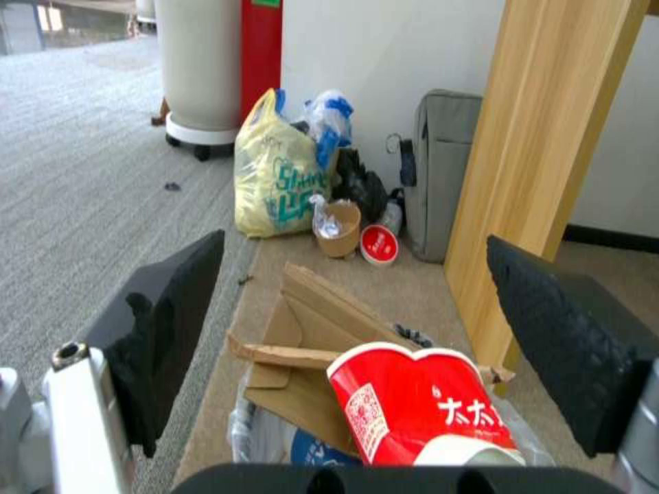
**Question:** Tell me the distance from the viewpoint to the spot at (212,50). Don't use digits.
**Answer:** one hundred twenty-three centimetres

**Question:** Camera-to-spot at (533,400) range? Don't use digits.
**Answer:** sixty-seven centimetres

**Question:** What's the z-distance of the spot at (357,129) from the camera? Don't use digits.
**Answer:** one hundred thirteen centimetres

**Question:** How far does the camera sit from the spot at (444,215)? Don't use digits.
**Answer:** ninety-seven centimetres

